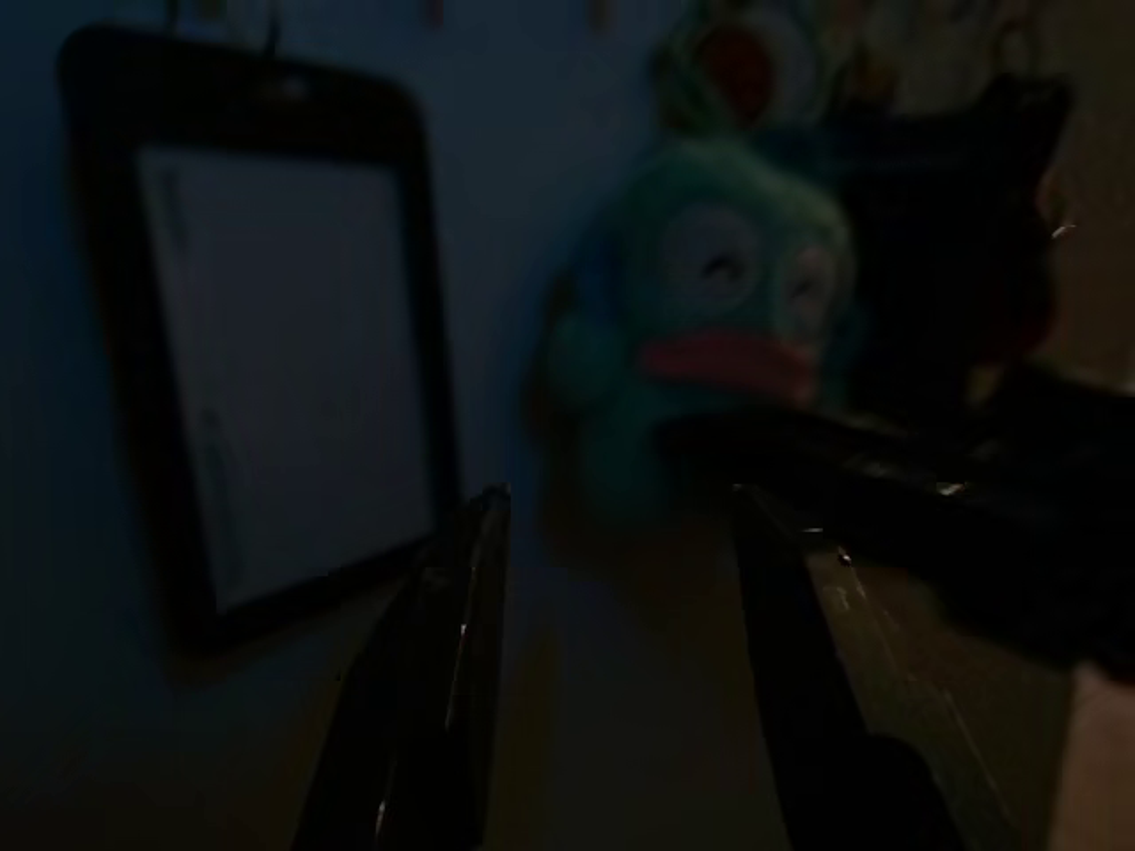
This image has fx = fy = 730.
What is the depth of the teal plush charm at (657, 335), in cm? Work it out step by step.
Physical size ≈ 8.4 cm
Opposite edges: (557, 404), (839, 211)
Size in pixels = √((839 - 557)² + (404 - 211)²) = 342 px
Distance = focal length · physical size / size in pixels = 730 · 8.4 / 342 = 17.9 cm
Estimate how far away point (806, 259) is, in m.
0.17
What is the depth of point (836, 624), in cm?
7.5
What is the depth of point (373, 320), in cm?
15.3
